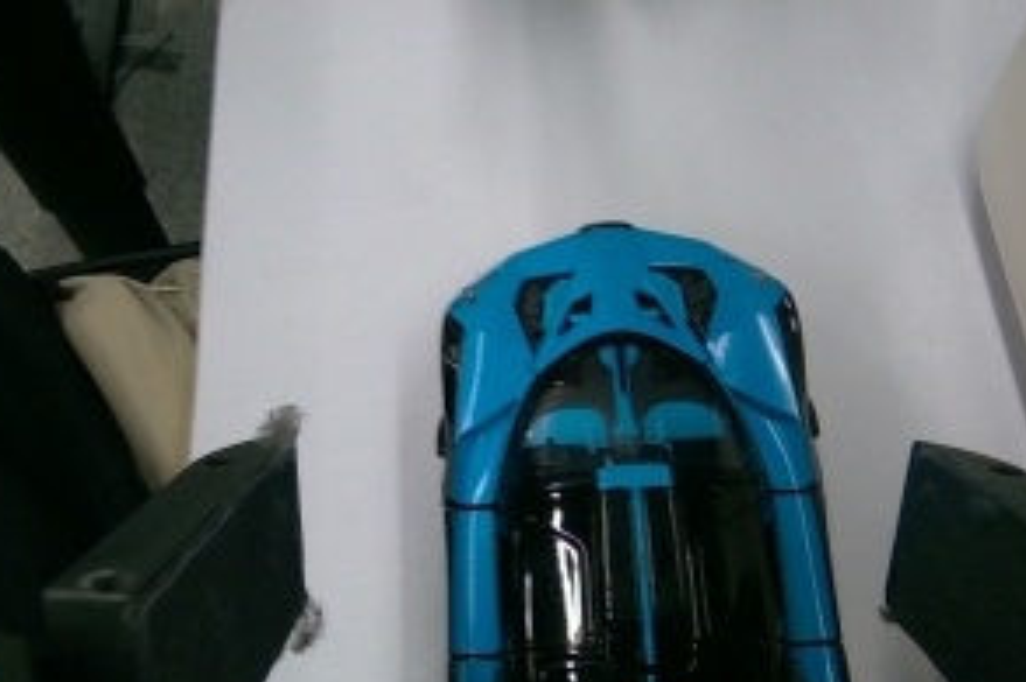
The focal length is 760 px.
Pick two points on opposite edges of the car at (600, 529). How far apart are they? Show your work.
Physical span ≈ 6.3 cm
Edge pixels: (446, 529), (824, 529)
Span in the image = 824 - 446 = 378 px
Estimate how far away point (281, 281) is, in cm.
18.1
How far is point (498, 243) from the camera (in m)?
0.179
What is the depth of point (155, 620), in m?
0.061
